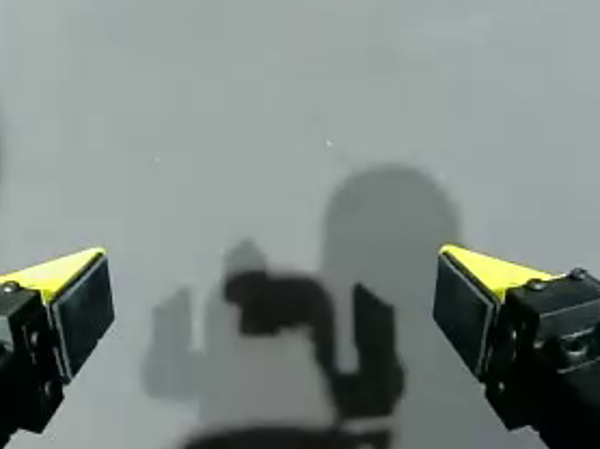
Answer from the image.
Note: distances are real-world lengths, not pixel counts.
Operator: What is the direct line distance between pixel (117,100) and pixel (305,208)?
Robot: 132mm
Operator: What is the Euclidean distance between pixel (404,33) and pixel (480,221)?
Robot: 122mm
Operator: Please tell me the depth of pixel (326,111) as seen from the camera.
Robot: 252mm
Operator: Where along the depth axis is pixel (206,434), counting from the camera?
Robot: 237mm
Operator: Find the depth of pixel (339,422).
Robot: 236mm
